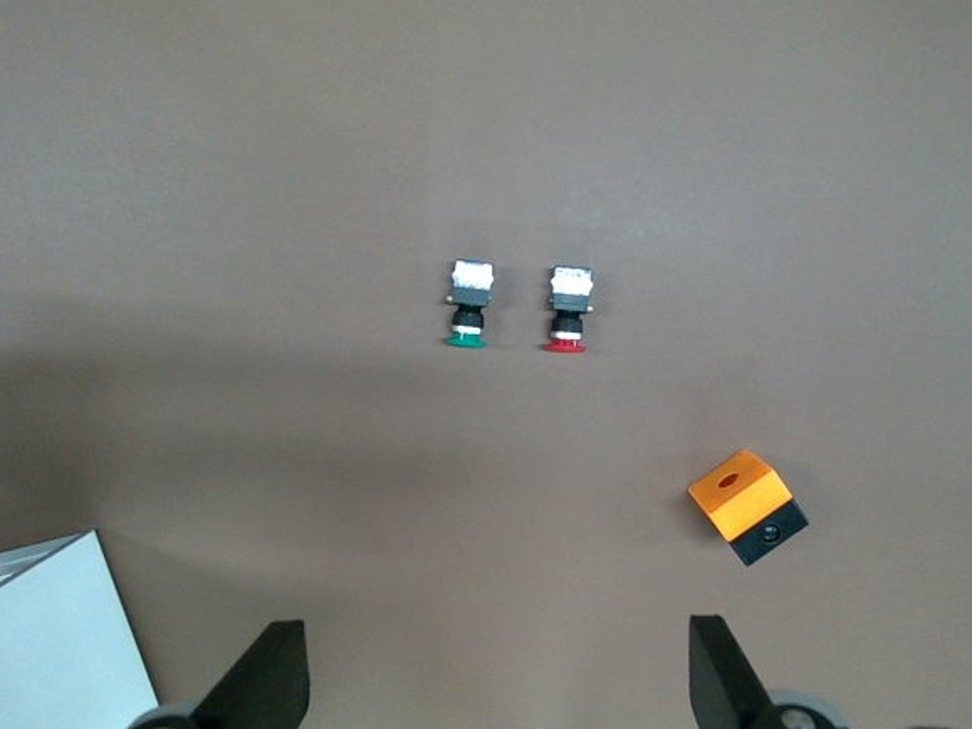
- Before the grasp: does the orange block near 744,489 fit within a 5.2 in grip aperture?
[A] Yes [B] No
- A
